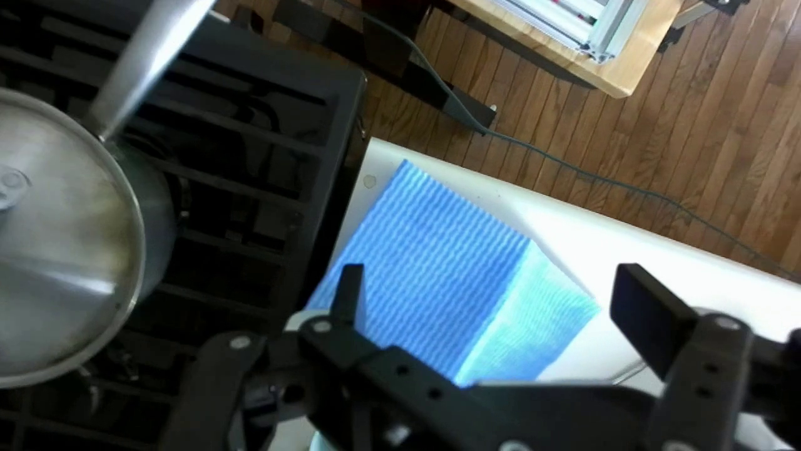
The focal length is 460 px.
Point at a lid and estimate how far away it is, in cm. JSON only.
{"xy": [71, 220], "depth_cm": 29.0}
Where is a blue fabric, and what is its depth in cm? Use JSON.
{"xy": [474, 302], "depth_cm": 39.5}
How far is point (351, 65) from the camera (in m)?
1.220
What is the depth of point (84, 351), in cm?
29.4
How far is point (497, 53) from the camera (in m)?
1.312
